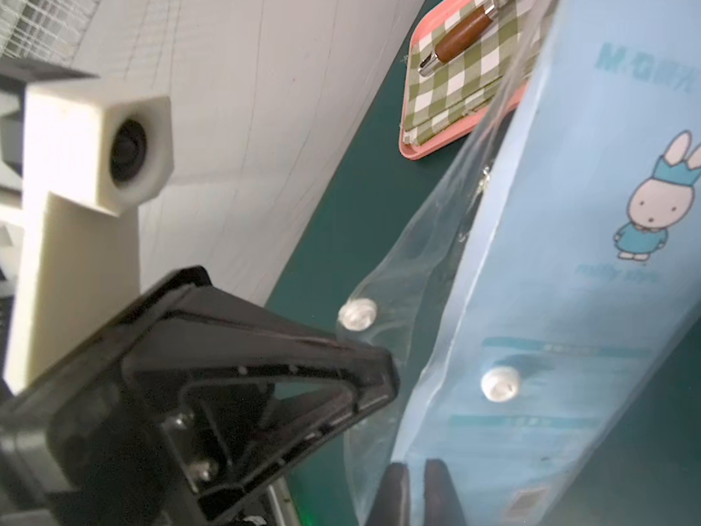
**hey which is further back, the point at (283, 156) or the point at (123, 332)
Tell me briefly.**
Farther: the point at (283, 156)

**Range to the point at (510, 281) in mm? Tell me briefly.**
It's about 114 mm away.

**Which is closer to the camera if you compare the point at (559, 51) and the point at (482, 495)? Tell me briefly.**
The closer one is the point at (559, 51).

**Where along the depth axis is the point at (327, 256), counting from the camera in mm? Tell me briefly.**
About 596 mm from the camera.

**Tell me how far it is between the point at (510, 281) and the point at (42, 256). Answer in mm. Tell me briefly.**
Best guess: 135 mm.

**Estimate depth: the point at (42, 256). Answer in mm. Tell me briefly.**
142 mm.

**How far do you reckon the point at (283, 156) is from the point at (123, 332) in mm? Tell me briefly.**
roughly 509 mm

